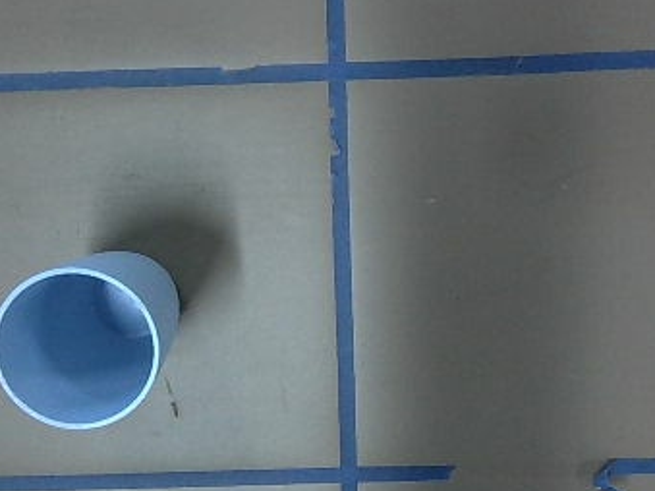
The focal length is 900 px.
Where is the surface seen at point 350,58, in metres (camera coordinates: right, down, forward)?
(0.013, -0.104, 0.499)

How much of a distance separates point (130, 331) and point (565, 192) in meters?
0.266

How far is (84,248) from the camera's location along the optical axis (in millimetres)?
524

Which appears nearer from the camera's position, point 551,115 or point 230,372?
point 551,115

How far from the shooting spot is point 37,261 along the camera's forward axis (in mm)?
526

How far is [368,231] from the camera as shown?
516mm

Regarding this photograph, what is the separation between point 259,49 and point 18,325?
0.642 feet

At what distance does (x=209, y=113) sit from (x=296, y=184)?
63 mm

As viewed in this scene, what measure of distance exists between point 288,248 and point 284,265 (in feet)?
0.035

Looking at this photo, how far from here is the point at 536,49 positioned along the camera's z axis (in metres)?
0.494

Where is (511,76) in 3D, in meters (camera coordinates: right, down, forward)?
(0.102, -0.094, 0.498)

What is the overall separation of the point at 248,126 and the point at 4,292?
17.5 cm

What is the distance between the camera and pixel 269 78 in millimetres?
502

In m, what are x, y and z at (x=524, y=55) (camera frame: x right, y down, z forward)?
(0.109, -0.106, 0.495)

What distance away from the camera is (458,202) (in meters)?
0.511

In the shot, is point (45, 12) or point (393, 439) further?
point (393, 439)

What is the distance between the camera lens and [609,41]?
1.615 ft

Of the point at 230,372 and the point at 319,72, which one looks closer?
the point at 319,72

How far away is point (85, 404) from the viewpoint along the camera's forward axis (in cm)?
45.1

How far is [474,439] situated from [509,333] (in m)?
0.068

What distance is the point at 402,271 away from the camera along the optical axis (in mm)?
519
